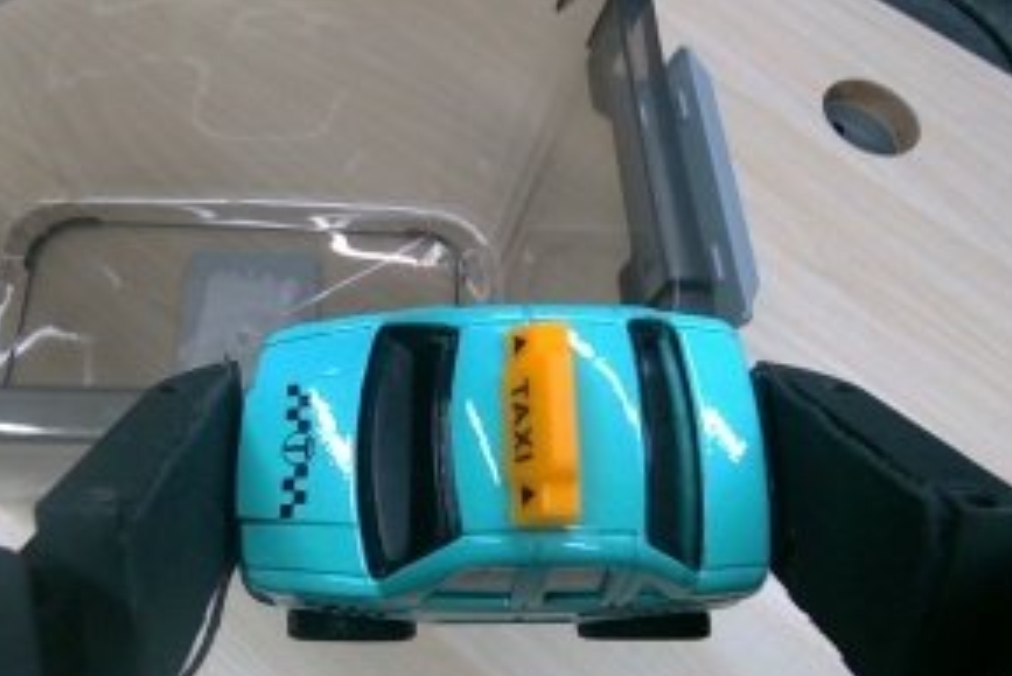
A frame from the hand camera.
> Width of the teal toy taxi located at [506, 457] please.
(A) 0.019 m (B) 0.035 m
(B)
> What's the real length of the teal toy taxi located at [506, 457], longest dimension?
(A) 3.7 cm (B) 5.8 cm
(B)
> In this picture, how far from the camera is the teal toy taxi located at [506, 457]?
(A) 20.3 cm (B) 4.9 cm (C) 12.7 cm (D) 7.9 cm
(D)
